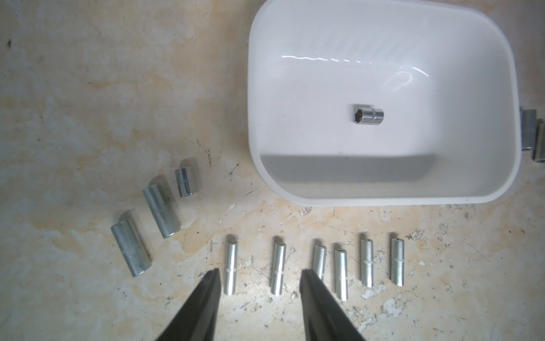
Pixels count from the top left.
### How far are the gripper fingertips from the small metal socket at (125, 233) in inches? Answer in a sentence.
The small metal socket at (125, 233) is located 5.9 in from the end effector's fingertips.

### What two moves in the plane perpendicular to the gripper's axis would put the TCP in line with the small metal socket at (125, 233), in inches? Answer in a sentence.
To center the small metal socket at (125, 233) on the tool axis, the gripper moves 5.0 in left and 1.5 in down.

